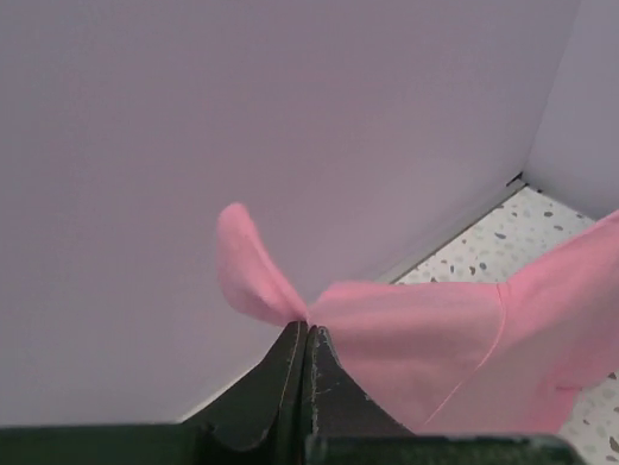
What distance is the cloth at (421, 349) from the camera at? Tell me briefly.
Around 21.2 centimetres.
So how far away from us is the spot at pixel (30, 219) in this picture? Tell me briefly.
It's about 34.5 centimetres away.
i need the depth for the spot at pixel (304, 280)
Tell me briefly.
Looks like 62.3 centimetres.
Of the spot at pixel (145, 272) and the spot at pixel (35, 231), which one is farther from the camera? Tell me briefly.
That's the spot at pixel (145, 272).
